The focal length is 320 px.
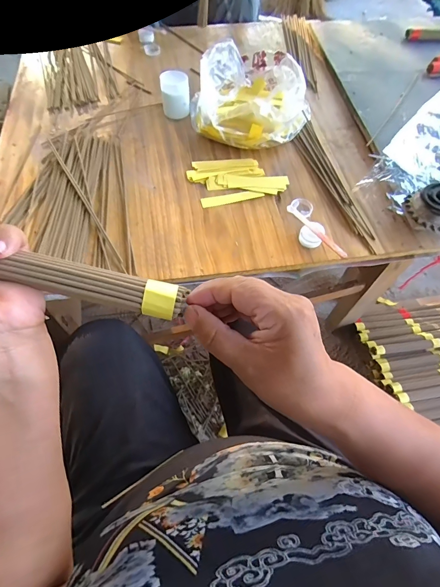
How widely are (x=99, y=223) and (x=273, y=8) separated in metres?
2.011

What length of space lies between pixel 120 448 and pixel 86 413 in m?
0.061

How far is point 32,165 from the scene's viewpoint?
0.570 meters

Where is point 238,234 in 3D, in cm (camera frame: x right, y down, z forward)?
(3.1, -9.6, 51.9)

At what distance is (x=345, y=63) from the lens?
2.420ft

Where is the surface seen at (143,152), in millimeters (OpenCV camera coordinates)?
(-145, -269, 602)

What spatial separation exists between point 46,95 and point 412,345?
3.354 feet

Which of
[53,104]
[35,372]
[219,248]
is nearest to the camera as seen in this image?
[35,372]

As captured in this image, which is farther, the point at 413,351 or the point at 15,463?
the point at 413,351

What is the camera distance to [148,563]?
0.587 feet

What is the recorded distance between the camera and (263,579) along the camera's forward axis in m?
0.163

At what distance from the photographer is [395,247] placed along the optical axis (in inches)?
20.23

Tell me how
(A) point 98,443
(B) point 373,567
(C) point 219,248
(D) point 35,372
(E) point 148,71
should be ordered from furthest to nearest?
(E) point 148,71
(C) point 219,248
(A) point 98,443
(D) point 35,372
(B) point 373,567

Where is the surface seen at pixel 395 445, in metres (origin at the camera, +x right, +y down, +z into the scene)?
(0.120, 0.104, 0.218)

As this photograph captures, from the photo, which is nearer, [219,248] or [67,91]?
[219,248]

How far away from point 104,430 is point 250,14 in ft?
3.572

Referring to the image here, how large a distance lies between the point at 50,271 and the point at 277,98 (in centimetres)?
61.3

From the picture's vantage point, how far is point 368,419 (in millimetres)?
212

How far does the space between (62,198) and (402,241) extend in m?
0.567

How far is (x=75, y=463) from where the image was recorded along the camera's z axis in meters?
0.393

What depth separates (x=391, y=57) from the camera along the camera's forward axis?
2.522 feet

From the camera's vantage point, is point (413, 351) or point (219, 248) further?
point (413, 351)

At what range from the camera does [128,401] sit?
1.359ft
